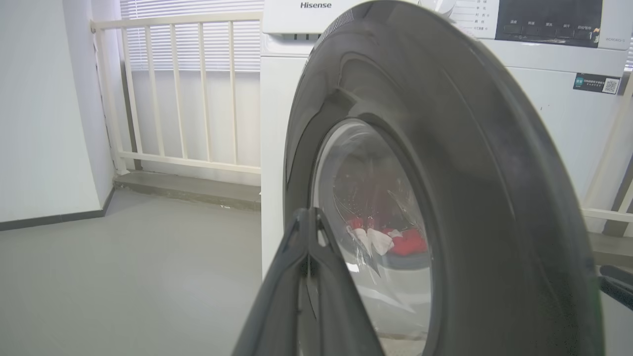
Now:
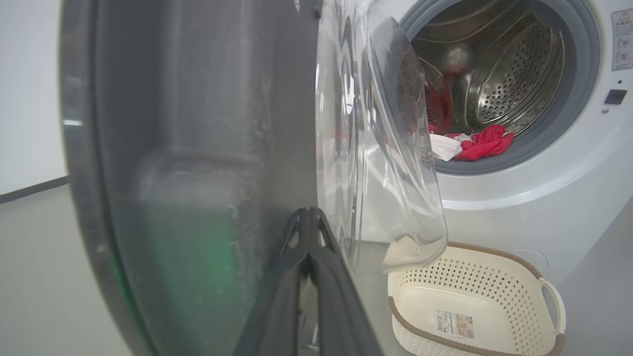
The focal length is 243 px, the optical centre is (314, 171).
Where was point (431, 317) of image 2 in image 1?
out of view
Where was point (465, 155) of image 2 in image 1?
[398, 250]
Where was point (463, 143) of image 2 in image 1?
[394, 239]
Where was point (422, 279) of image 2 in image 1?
out of view
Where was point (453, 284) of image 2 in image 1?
out of view
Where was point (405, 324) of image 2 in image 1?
out of view
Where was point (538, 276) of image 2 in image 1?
out of view
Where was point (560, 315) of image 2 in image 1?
out of view
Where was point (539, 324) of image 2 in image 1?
out of view
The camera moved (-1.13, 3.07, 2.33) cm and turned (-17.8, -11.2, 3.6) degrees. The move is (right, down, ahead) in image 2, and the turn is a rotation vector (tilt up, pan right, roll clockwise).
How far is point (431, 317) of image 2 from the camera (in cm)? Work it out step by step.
Match in image 1: out of view, so can't triangulate
Depth: about 51.7 cm
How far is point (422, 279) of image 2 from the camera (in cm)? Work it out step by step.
Match in image 1: out of view, so can't triangulate
Depth: about 57.7 cm
